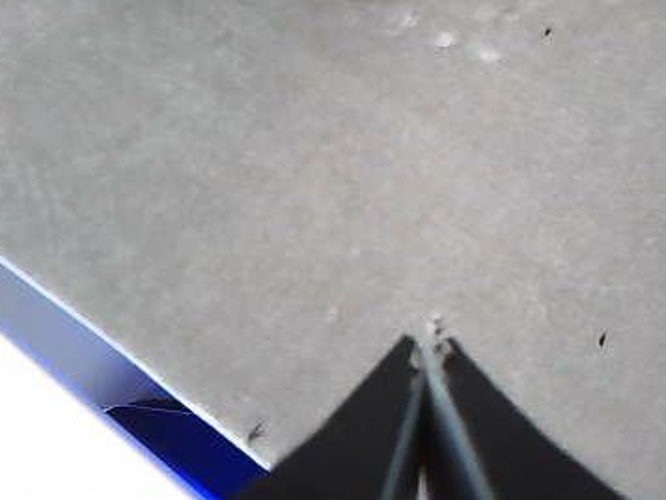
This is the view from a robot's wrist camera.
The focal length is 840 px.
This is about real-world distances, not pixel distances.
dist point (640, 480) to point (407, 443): 28.7 cm
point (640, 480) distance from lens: 35.3 cm
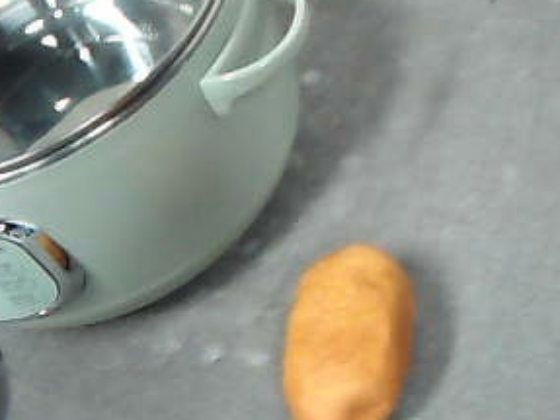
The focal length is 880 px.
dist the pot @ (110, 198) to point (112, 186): 0.6 cm
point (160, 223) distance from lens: 41.3 cm
